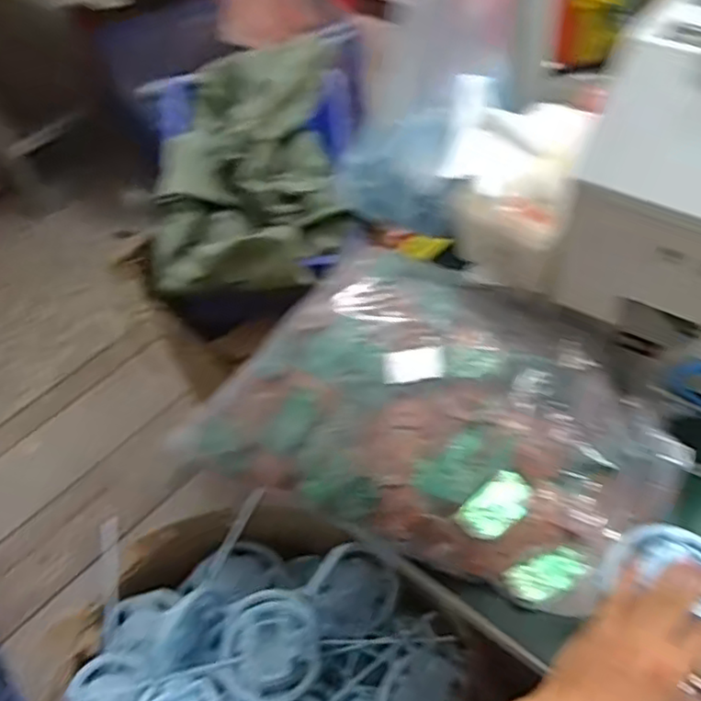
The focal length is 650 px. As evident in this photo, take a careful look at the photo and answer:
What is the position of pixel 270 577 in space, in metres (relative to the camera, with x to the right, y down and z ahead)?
(-0.099, 0.291, 0.823)

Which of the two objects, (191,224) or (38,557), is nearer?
(191,224)

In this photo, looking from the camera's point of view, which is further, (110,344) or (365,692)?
(110,344)

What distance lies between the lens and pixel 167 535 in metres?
0.768

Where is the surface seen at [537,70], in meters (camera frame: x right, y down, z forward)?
(0.206, -0.298, 0.721)

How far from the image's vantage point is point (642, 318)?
52.2cm

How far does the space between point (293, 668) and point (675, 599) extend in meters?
0.404

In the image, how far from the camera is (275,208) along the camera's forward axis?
1.130 meters

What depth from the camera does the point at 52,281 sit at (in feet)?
6.903

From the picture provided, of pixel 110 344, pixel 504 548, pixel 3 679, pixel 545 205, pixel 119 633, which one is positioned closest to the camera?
pixel 504 548

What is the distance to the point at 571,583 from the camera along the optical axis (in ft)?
1.518

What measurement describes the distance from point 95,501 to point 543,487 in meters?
1.294

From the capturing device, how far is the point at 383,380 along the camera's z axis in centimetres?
53.2

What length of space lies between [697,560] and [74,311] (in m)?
1.930

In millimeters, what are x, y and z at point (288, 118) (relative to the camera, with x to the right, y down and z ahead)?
(-97, -395, 1219)

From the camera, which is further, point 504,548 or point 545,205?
point 545,205

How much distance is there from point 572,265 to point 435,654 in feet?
1.433

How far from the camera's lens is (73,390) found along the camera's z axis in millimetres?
1833

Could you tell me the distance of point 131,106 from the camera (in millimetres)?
2197

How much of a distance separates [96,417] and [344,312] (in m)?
1.335

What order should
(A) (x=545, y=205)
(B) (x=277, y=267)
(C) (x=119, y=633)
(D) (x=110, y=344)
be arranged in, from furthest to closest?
(D) (x=110, y=344)
(B) (x=277, y=267)
(C) (x=119, y=633)
(A) (x=545, y=205)

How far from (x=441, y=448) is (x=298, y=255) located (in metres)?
0.660

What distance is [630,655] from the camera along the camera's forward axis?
0.386 meters
